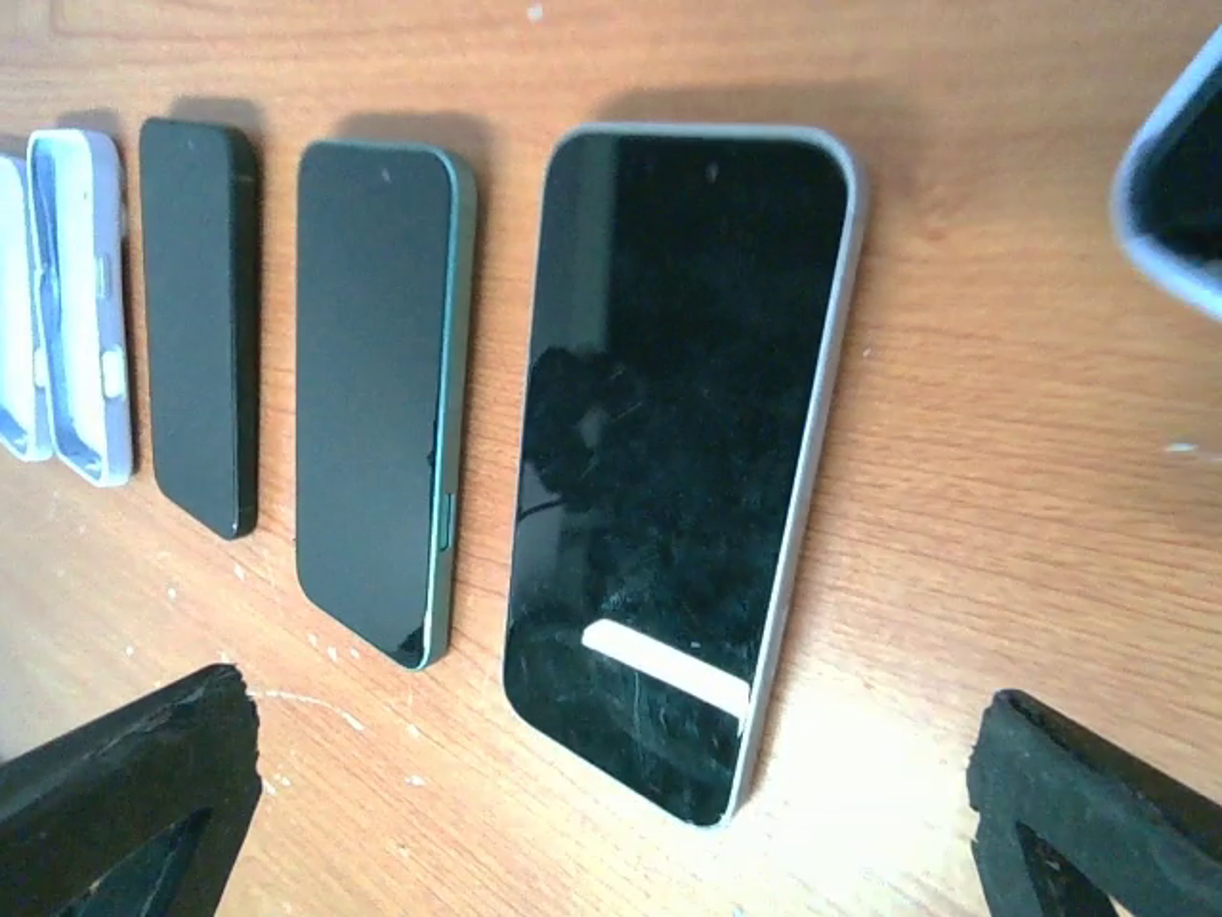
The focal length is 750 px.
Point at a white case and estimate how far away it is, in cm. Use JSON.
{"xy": [73, 180], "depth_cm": 33.0}
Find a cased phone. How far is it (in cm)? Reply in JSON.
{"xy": [197, 167], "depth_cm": 24.8}
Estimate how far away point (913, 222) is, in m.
0.128
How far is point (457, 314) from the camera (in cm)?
18.8
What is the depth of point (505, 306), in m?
0.188
